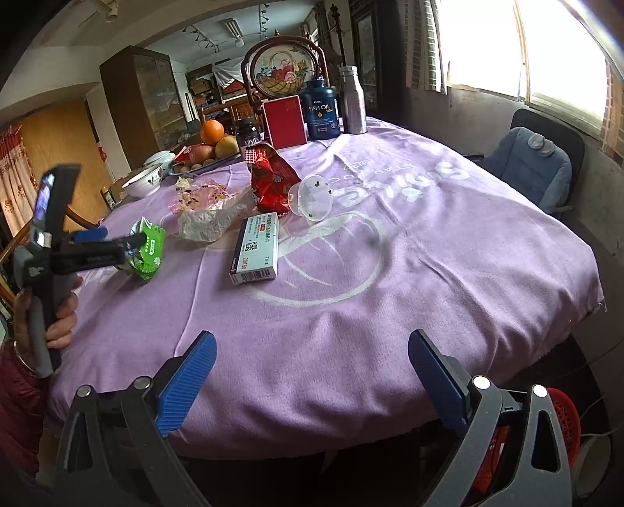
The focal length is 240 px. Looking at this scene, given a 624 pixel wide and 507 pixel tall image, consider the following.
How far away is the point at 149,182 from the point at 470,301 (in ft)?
2.495

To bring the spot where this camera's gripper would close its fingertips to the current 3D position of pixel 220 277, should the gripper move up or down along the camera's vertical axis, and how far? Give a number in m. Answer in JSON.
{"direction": "up", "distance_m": 0.025}

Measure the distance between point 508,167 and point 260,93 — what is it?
103.1 centimetres

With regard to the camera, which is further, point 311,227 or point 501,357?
point 311,227

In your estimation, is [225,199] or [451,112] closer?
[225,199]

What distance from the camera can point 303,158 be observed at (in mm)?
493

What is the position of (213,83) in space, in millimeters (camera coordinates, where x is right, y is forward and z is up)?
(-2078, 3615, 3825)

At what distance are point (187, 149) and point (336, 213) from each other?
0.681 metres

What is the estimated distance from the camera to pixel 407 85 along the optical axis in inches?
40.12

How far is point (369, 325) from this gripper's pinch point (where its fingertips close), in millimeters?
51

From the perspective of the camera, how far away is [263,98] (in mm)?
598

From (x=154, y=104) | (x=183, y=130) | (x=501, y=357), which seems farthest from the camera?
(x=183, y=130)

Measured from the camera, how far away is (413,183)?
329 mm

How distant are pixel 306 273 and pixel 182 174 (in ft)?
1.824

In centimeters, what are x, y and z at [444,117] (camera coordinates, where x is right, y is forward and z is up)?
(84.4, 115.6, 95.9)

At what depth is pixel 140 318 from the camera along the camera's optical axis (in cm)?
20.9

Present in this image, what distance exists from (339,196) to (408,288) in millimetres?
189

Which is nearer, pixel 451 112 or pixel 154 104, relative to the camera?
pixel 451 112

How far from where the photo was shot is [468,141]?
1.042 meters

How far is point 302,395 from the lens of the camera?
133 millimetres

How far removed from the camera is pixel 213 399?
13.4cm

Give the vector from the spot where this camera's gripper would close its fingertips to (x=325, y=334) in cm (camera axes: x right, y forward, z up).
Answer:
(0.8, 3.4, -1.1)

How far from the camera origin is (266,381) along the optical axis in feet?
0.465

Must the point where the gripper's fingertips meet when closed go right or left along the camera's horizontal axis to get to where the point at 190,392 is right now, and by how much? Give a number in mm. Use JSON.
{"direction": "left", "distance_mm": 52}

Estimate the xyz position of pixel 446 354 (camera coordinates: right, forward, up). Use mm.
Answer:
(89, 134, -59)

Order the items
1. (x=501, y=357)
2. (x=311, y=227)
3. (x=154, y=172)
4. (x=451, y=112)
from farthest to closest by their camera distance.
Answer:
1. (x=451, y=112)
2. (x=154, y=172)
3. (x=311, y=227)
4. (x=501, y=357)

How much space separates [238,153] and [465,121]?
127.5 cm
